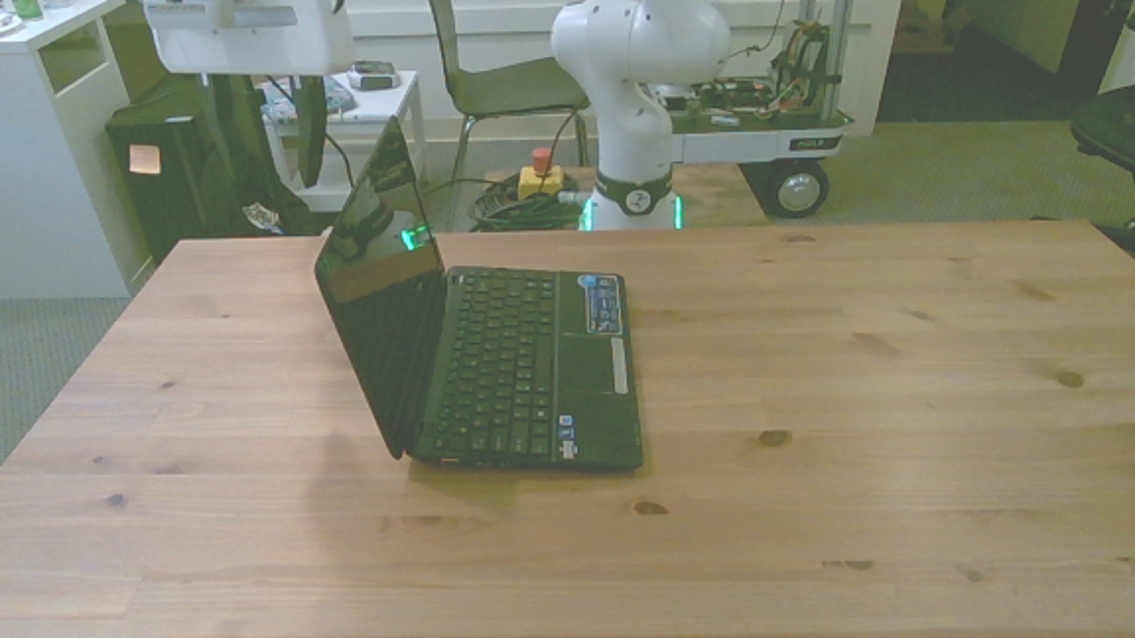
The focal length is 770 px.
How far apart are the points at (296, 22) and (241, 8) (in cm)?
6.1
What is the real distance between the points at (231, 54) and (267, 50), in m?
0.04
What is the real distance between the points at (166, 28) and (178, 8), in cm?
2.3
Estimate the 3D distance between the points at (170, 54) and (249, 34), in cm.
10.1
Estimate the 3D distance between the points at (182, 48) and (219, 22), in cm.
5.6
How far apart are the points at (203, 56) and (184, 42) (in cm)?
2.4
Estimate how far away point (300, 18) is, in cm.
61.2
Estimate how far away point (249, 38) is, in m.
0.64
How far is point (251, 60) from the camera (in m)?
0.65
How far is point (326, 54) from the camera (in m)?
0.61
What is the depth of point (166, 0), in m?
0.67
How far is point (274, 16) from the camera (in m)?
0.63
